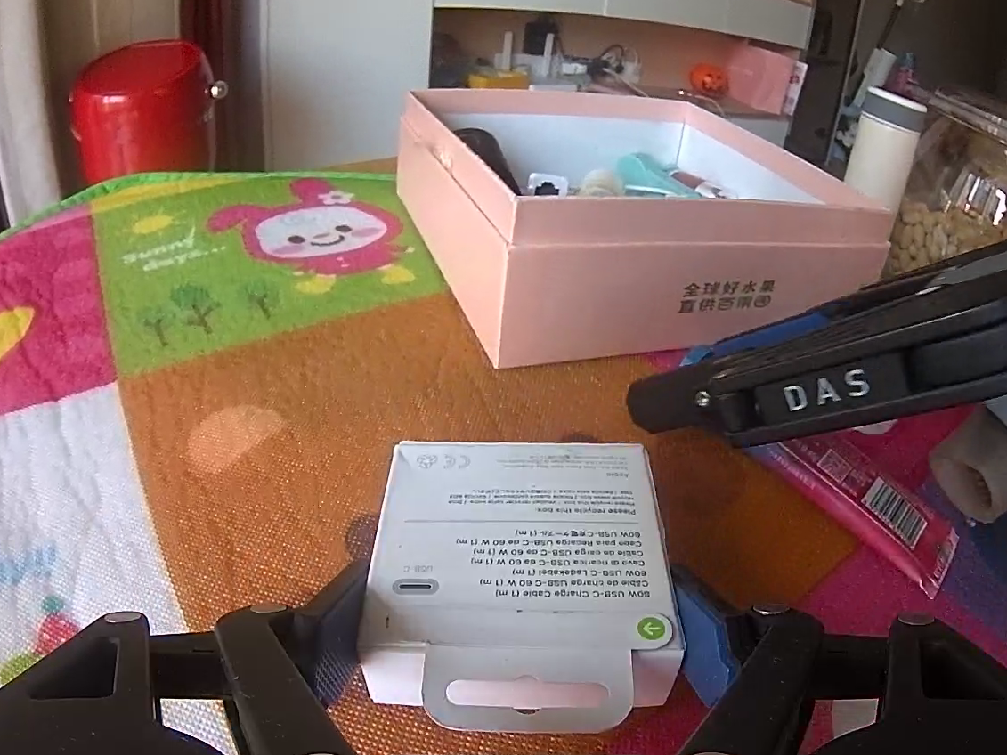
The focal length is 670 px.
Against the pink cardboard box at pixel x=550, y=280, in depth from the camera, the small white carton at pixel x=521, y=605 is closer.
The vertical direction in the picture that takes the pink cardboard box at pixel x=550, y=280 to the small white carton at pixel x=521, y=605 is down.
